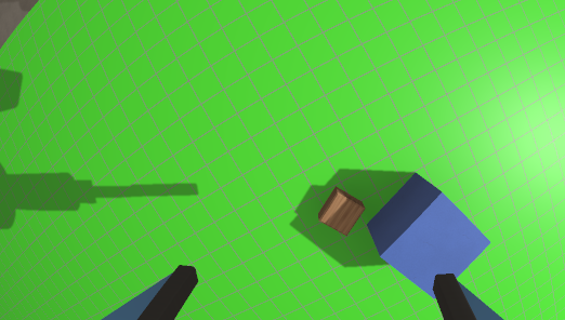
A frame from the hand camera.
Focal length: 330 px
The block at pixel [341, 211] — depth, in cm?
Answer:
19.0 centimeters
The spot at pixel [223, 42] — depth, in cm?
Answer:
19.4 centimeters
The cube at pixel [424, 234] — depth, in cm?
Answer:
15.5 centimeters
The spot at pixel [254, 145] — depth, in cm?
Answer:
20.4 centimeters
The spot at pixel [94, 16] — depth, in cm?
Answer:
19.8 centimeters
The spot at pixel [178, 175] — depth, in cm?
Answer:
21.2 centimeters
